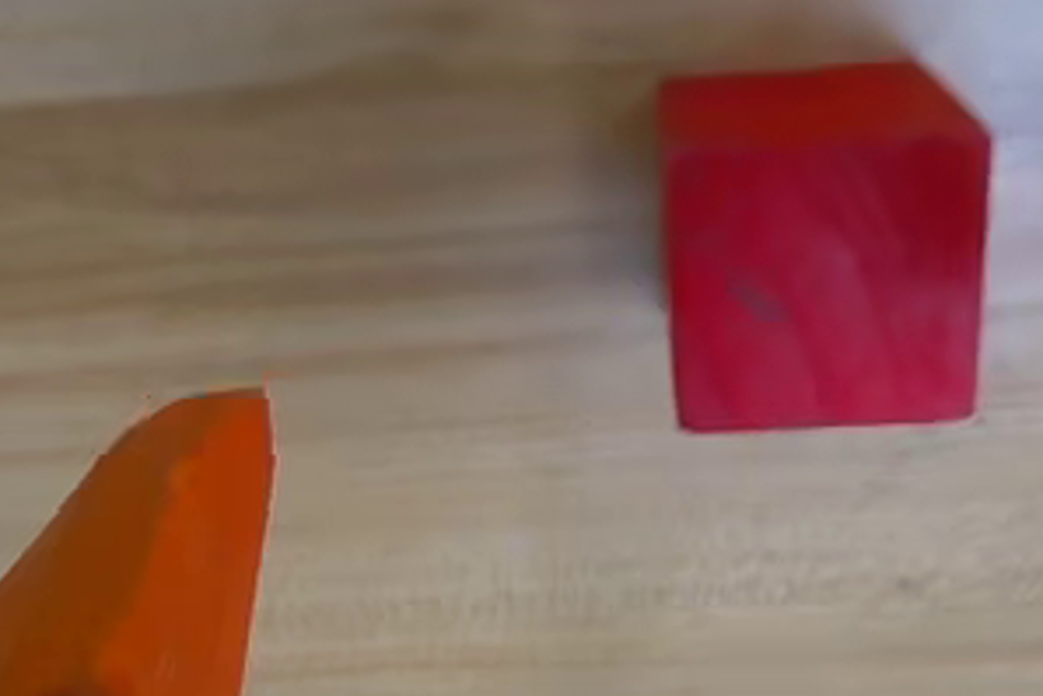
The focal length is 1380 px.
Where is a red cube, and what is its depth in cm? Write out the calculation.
Location: (827, 187)
Endpoints: (666, 253), (984, 238)
Size in pixels = sqrt((984 - 666)^2 + (253 - 238)^2) = 318 px
Actual size ≈ 3.9 cm
Depth = focal length * actual size / size in pixels = 1380 * 3.9 / 318 = 16.9 cm
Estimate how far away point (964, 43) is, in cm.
20.4
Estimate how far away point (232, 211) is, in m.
0.22
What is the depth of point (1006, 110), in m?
0.21
